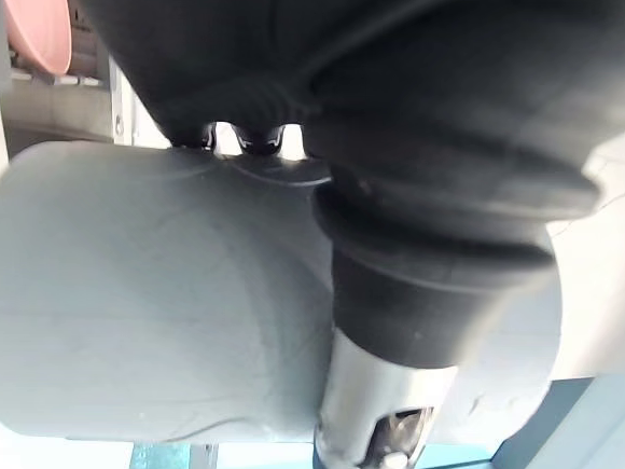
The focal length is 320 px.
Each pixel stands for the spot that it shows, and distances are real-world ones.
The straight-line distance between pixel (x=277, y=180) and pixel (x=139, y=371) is 2 inches.
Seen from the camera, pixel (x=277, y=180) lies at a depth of 3 inches.
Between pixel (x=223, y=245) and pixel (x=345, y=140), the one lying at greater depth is pixel (x=223, y=245).
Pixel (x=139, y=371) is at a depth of 3 inches.
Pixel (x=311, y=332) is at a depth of 3 inches.
